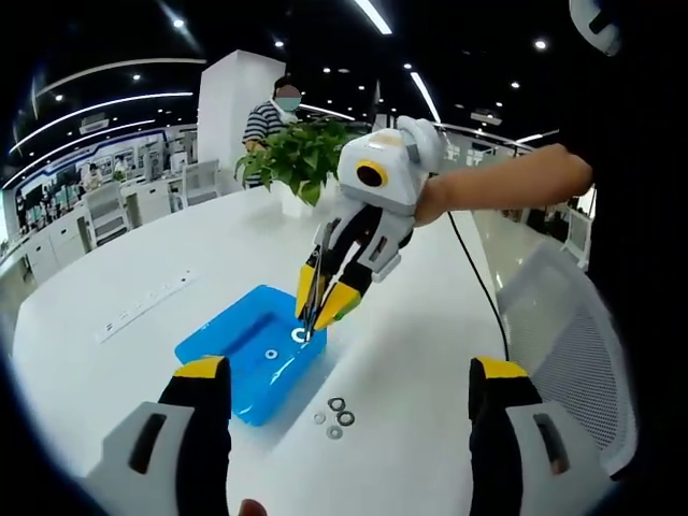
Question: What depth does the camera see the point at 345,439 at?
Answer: Approximately 17.5 cm.

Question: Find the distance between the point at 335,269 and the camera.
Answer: Approximately 21.7 cm.

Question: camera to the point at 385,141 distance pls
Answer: Approximately 16.3 cm.

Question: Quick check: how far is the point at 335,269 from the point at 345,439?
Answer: Approximately 17.6 cm.

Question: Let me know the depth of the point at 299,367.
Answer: Approximately 23.2 cm.

